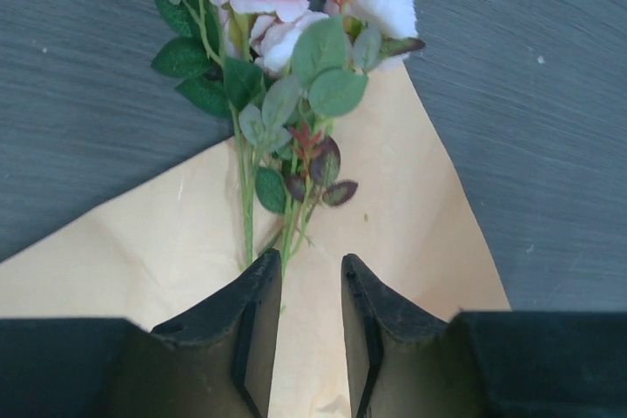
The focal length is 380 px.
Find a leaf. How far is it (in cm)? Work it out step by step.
Location: (339, 86)
Edge pixels: (311, 87), (360, 100)
Apparent span = sqrt((360 - 311)**2 + (100 - 87)**2) = 51 px
Real span ~ 3.4 cm
Depth = focal length * real span / apparent span = 380 * 3.4 / 51 = 25.3 cm
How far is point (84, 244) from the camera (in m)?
0.251
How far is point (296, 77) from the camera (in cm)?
25.0
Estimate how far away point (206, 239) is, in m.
0.286
